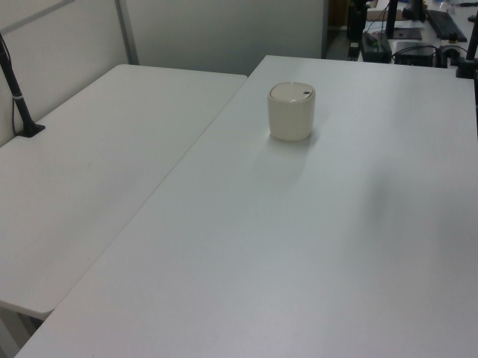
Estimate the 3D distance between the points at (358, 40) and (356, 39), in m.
0.004
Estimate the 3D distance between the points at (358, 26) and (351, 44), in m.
0.05
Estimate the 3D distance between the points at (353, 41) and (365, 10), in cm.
7.4
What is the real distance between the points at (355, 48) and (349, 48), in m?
0.01
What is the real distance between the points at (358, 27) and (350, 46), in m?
0.05
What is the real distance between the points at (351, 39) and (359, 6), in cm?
6.8
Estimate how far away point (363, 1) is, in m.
0.95
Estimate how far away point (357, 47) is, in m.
1.00
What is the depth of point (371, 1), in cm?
95.4
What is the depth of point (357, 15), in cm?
94.1
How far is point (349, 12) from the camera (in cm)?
98.7
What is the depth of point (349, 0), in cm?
96.2
